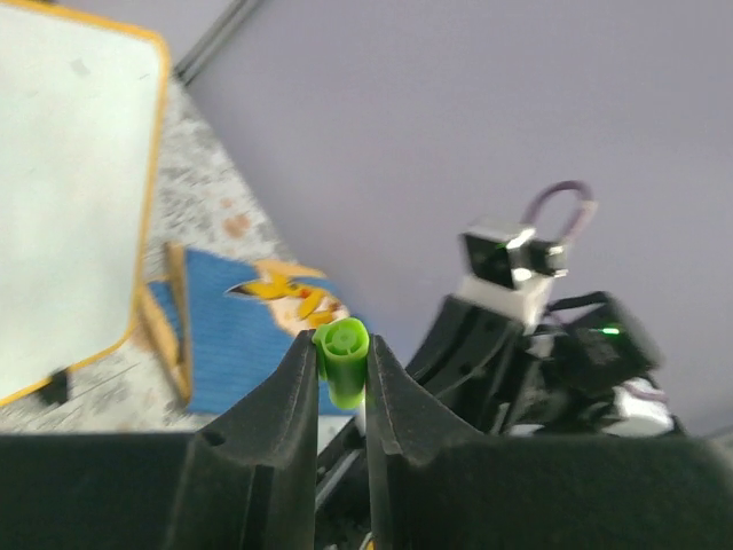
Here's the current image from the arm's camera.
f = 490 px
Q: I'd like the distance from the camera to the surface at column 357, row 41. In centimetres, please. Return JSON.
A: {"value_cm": 82.8}
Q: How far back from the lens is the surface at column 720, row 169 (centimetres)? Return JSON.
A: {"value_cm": 68.9}
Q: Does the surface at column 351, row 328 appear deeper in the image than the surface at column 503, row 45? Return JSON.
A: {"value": false}
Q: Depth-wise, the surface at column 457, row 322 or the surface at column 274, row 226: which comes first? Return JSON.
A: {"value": "surface at column 457, row 322"}
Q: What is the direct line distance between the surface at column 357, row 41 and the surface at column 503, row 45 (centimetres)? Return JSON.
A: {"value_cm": 23.8}
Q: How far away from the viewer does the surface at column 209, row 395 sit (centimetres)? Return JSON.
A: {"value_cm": 51.8}
